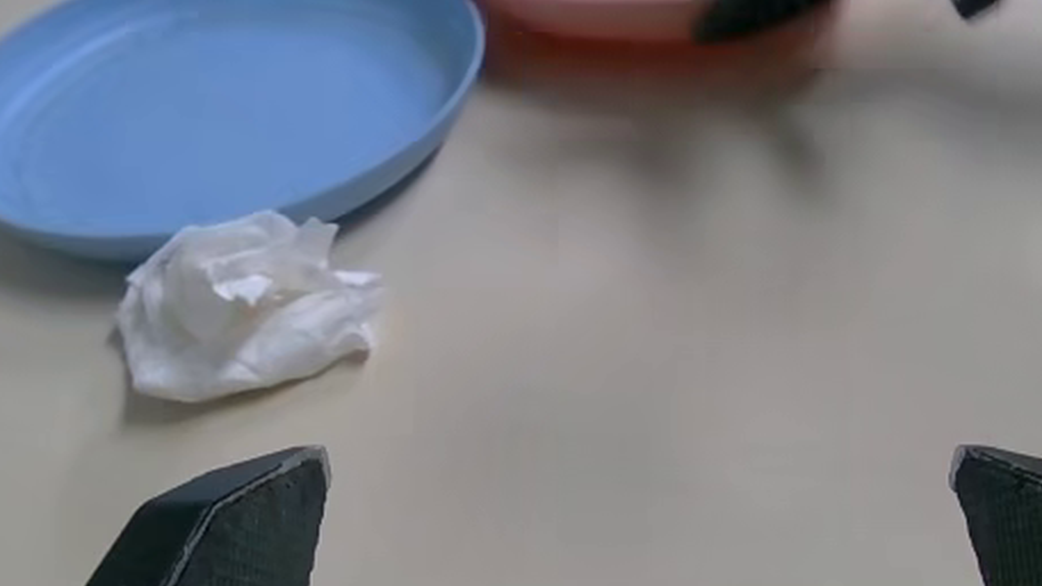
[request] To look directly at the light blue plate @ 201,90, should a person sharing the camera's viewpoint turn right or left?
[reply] Left.
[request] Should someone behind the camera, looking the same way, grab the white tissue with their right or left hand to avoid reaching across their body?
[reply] Left.
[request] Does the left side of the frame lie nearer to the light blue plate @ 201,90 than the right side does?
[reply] Yes.
